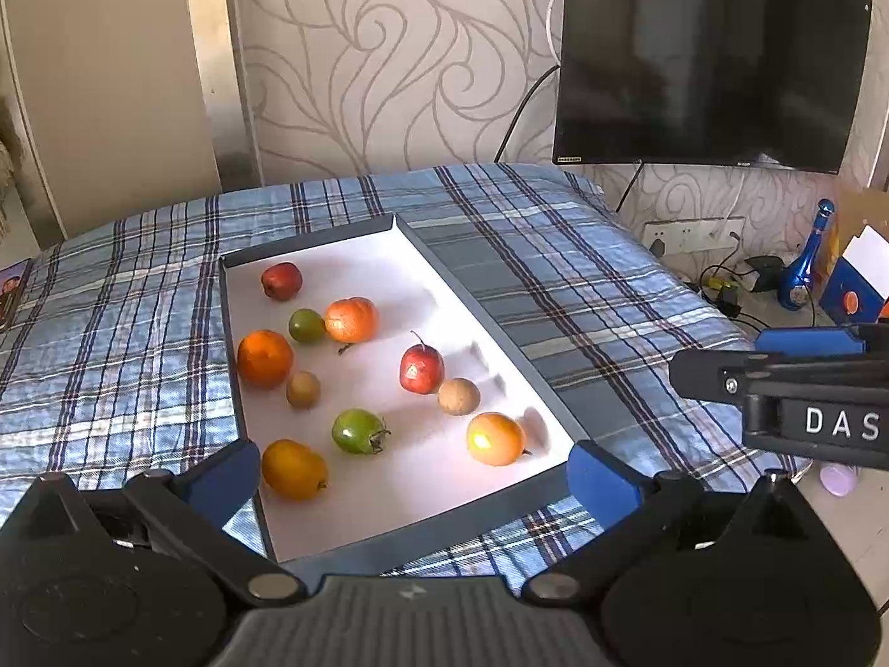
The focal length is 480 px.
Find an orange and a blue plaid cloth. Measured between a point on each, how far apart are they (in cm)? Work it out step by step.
Orange: at (265, 354), depth ≈ 31.2 cm
Blue plaid cloth: at (106, 380), depth ≈ 34.5 cm
Gap in the image plane ≈ 16.4 cm
Depth gap = 34.5 - 31.2 = 3.3 cm
Straight-line distance = sqrt(gap in the image plane^2 + depth gap^2) = sqrt(16.4^2 + 3.3^2) = 16.7 cm
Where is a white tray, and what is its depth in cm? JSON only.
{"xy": [424, 475], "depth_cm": 27.3}
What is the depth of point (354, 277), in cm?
42.9
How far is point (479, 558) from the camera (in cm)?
22.8
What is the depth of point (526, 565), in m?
0.22
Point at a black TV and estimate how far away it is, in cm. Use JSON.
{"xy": [722, 49], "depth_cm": 59.5}
